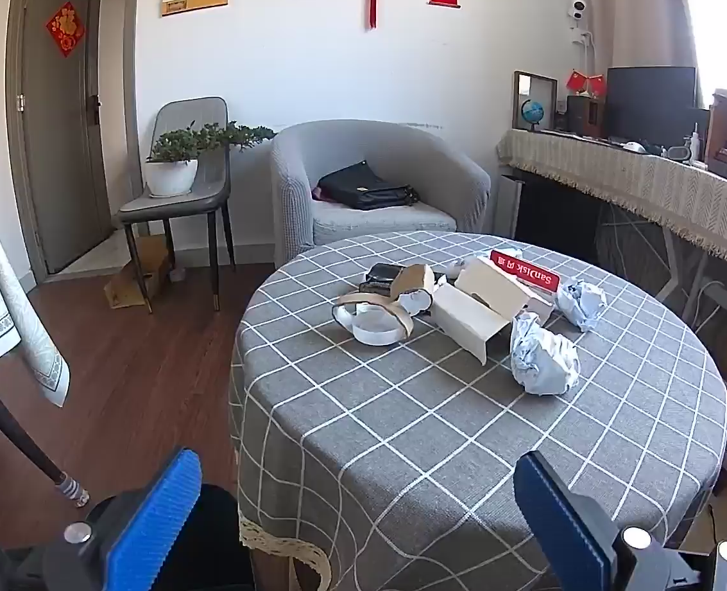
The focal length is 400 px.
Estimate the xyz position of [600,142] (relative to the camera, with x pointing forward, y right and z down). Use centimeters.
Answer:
(115.1, 84.2, -57.1)

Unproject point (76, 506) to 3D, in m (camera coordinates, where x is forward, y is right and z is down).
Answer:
(0.610, -0.644, 0.449)

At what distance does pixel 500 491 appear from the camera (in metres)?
0.18

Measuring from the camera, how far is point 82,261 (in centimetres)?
200.7

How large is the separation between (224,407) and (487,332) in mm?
868

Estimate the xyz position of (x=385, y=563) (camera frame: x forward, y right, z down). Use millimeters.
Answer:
(169, 12, 137)

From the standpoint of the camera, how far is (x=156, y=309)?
1.45 m

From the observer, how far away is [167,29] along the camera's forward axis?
4.384 feet

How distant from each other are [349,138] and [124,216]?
948 millimetres

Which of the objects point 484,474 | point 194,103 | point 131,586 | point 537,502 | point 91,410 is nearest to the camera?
point 131,586

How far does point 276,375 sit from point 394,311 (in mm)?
98

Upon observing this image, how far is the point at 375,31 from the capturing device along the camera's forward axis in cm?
146.9

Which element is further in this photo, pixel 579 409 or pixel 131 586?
pixel 579 409

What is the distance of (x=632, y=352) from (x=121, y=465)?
1.00 metres

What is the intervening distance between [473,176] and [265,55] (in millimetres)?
1059

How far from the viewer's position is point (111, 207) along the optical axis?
8.082 ft

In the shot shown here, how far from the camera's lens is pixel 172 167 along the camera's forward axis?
130.0cm

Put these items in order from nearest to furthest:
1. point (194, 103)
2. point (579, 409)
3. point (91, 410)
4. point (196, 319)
point (579, 409) < point (91, 410) < point (196, 319) < point (194, 103)

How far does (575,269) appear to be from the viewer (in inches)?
19.13

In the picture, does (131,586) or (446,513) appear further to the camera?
(446,513)

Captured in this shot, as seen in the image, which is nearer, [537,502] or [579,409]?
[537,502]

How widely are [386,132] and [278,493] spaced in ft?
5.22

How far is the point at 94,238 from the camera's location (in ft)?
7.50
